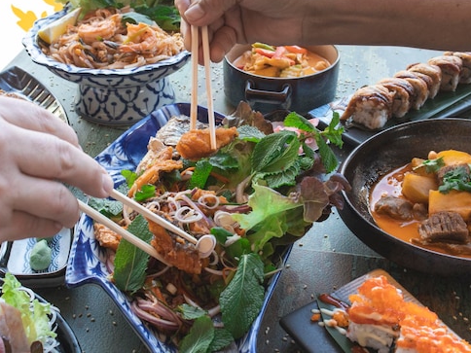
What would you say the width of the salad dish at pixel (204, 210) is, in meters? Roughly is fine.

0.19 metres.

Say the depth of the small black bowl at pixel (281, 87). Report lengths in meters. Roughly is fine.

0.91 metres.

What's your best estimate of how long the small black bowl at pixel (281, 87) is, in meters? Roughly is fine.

0.13 metres.

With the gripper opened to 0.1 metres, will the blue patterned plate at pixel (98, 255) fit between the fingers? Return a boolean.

False

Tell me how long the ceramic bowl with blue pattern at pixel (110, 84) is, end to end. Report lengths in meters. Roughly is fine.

0.18 metres.

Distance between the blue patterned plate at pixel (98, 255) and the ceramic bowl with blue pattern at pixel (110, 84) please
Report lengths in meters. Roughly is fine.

0.24 metres.

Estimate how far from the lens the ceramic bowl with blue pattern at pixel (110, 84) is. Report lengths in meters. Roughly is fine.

0.89 metres.

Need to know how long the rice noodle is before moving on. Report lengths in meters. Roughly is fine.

0.17 metres.

